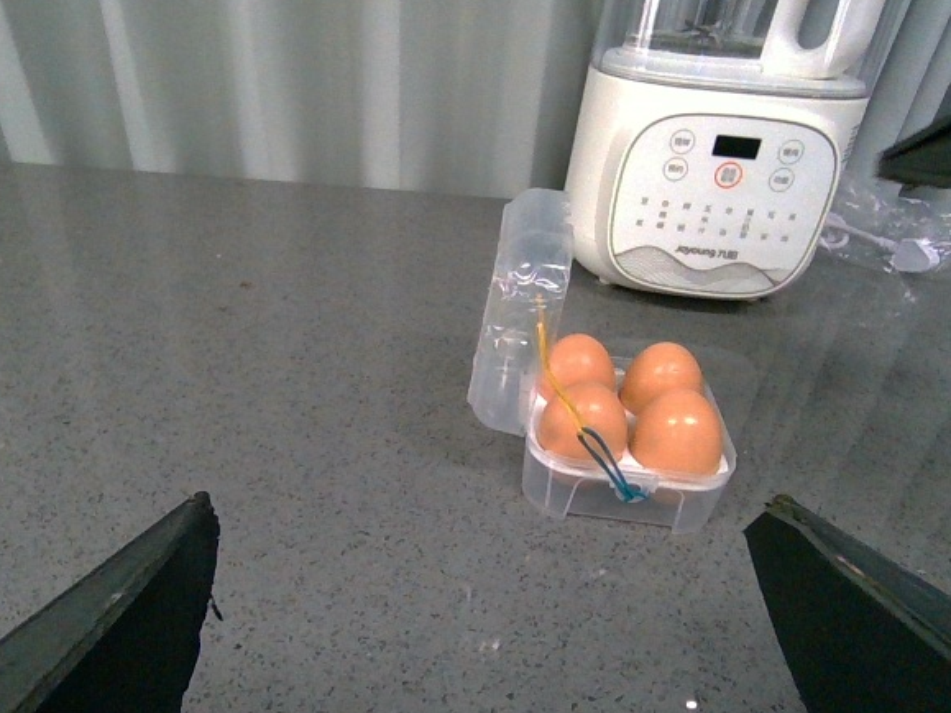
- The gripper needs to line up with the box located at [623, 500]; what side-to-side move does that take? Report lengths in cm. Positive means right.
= 8.4
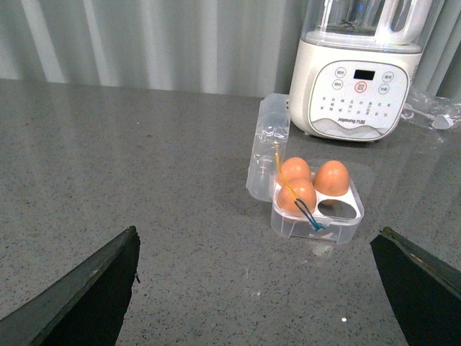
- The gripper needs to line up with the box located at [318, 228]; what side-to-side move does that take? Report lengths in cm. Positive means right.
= 8.5
